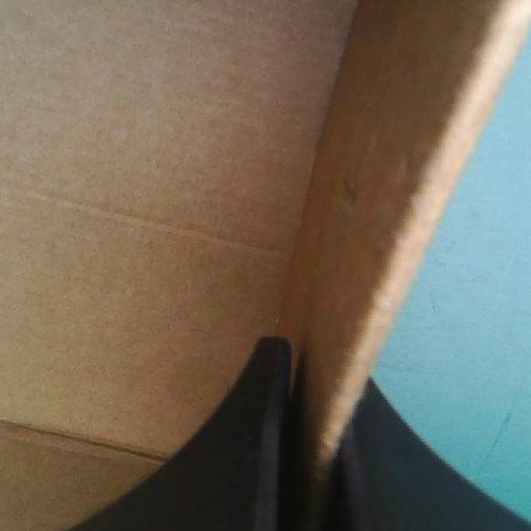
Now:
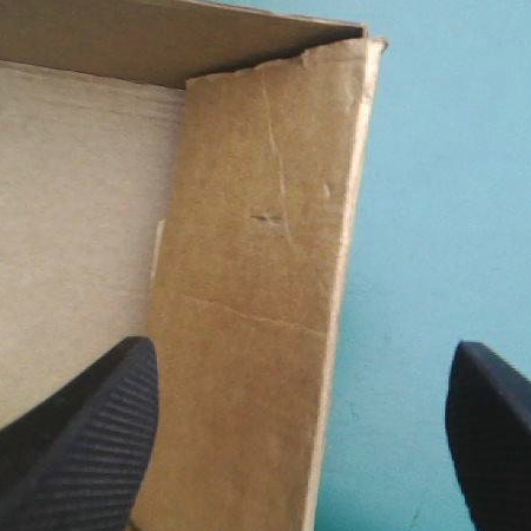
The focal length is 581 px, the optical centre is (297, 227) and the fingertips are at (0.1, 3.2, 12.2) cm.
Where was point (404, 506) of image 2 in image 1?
[493, 408]
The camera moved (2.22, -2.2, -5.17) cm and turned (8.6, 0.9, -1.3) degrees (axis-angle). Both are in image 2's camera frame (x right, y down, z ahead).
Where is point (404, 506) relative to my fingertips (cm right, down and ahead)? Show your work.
Same point in image 1: (493, 408)
Lens distortion: small
Without the rotation = (493, 408) rotated by (-8.6, -0.9, 1.3) degrees = (489, 513)
Disparity in x = 489 - 404 = 85 px
Pixels from centre = 489 - 297 = 192 px
Depth = (focal length * move right - pixels from centre * move ahead) / disparity = (581 * 2.22 - 192 * (-5.17)) / 85 = (1289.82 - (-992.64)) / 85 = 2282.46 / 85 = 26.9 cm
Right of the camera: about 4.9 cm
Down from the camera: about 12.7 cm
From the fingertips = (right, down, depth) - fingertips = (4.9, 12.7, 26.9) - (0.1, 3.2, 12.2) = (4.8, 9.5, 14.7) cm
If I closed now, would that point be between the fingertips? no
